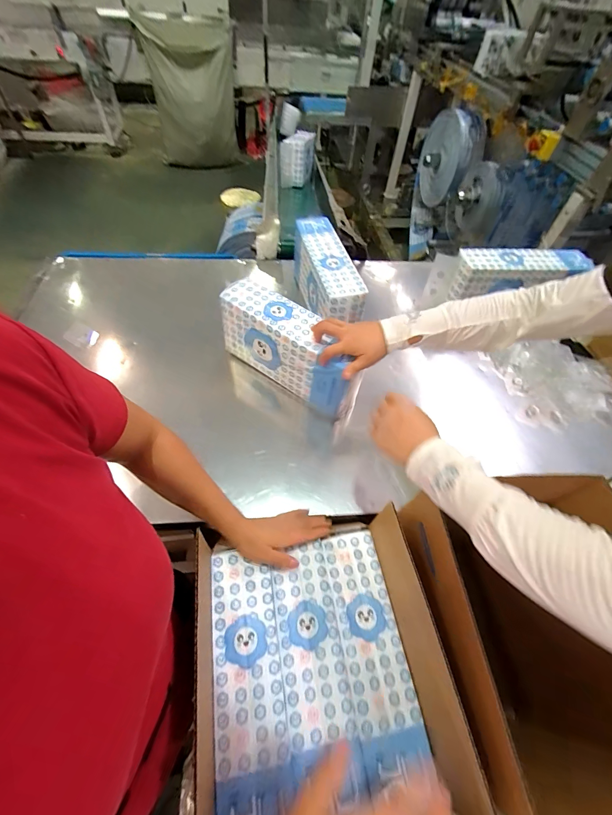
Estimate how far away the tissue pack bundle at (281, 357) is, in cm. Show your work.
Edge pixels: (219, 297), (357, 390)
Actual span ≈ 35.5 cm
Apparent span = sqrt((357 - 219)^2 + (390 - 297)^2) = 166 px
Focal length ≈ 330 px
Distance from the camera = focal length * actual span / apparent span = 330 * 35.5 / 166 = 70.6 cm
